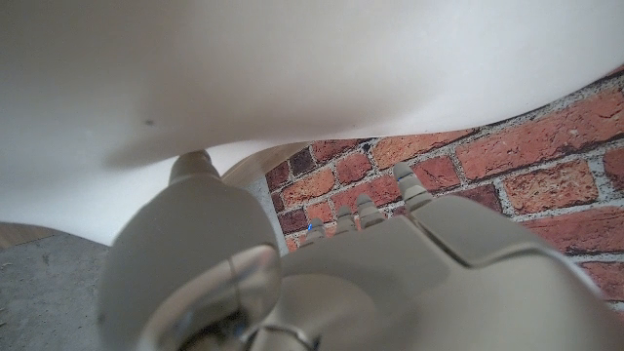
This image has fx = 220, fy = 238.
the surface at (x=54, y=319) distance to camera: 15.5 inches.
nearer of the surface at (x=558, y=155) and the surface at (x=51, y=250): The surface at (x=558, y=155).
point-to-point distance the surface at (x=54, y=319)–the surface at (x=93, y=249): 4.6 inches.
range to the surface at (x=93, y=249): 17.9 inches.
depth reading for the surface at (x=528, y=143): 12.9 inches.
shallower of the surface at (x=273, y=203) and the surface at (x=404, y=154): The surface at (x=404, y=154).
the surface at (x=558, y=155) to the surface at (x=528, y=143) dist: 1.4 inches.
